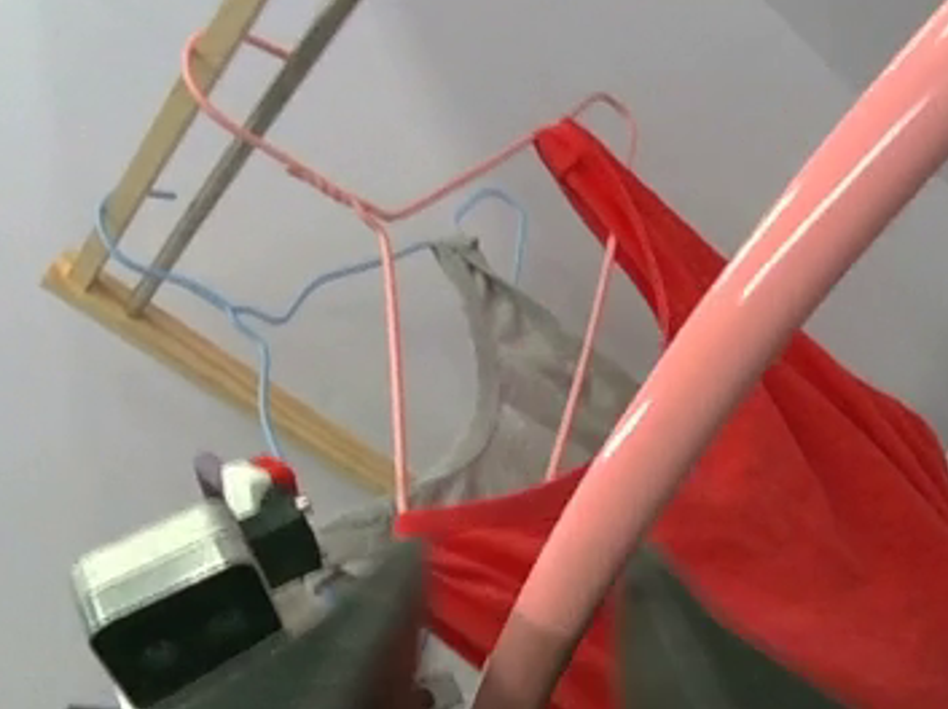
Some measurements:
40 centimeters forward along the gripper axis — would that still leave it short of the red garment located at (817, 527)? No.
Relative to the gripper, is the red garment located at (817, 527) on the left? No.
